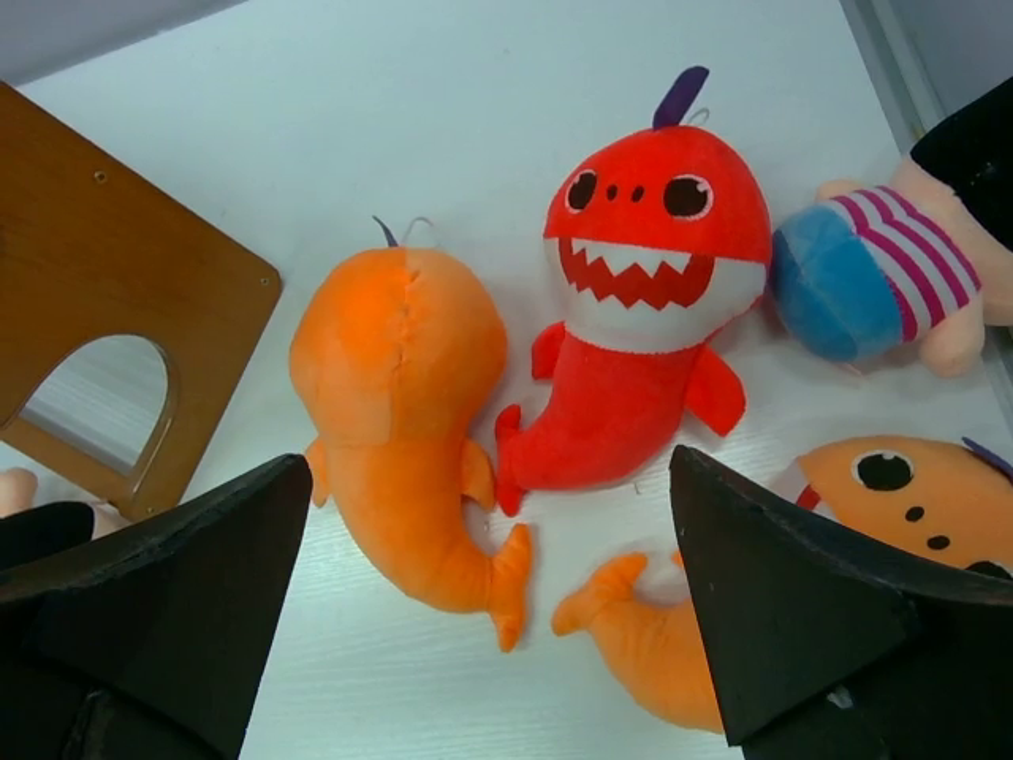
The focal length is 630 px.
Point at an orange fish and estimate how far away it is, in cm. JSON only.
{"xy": [887, 491], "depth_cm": 25.5}
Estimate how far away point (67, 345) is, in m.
0.310
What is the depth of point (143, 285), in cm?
33.8
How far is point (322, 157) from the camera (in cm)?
46.2
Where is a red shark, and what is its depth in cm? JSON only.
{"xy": [641, 317], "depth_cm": 29.5}
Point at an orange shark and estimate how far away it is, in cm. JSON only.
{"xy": [404, 412], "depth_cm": 31.8}
